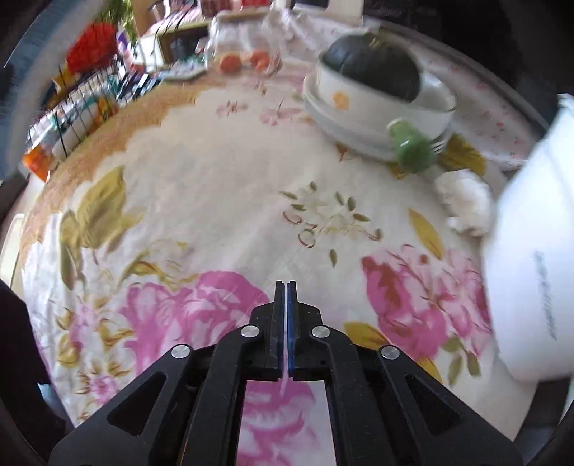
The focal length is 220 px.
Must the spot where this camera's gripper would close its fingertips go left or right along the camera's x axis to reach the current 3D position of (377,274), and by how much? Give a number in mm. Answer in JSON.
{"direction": "right", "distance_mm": 65}

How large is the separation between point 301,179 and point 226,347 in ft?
0.516

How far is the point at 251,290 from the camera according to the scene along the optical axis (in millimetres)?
146

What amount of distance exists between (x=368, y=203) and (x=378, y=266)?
57mm

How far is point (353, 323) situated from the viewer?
0.135 m

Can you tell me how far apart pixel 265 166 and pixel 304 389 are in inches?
7.34

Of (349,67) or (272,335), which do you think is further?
(349,67)

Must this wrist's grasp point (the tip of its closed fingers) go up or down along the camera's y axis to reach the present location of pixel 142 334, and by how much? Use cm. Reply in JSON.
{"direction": "down", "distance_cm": 3.8}

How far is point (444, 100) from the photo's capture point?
0.156m

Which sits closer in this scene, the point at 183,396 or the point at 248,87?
the point at 183,396

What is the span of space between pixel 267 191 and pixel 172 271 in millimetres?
103

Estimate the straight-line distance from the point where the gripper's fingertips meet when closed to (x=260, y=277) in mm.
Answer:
29

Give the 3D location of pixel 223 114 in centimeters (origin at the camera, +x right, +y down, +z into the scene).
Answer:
(-8.2, -15.6, 25.0)

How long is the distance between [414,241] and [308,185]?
10.4 cm

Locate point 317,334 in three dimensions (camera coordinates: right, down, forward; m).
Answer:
(0.011, 0.037, 0.075)

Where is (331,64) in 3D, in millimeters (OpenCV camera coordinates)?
(43, -164, 164)

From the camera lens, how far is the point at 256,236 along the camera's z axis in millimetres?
166

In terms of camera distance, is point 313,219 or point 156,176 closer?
point 313,219

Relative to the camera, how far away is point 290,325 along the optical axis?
0.277ft

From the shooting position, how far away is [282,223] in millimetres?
171

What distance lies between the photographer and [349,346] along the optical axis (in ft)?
0.223

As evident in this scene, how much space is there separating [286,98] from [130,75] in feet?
5.804

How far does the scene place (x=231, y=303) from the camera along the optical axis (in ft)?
0.462

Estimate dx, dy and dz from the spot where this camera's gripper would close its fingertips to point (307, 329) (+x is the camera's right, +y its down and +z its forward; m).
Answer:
(0.007, 0.002, -0.047)

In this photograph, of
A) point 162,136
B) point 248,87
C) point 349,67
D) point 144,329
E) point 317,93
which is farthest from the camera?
point 248,87

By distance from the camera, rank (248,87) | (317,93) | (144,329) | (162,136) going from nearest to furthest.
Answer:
(144,329) < (317,93) < (162,136) < (248,87)

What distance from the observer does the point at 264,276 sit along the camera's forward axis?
0.494 ft
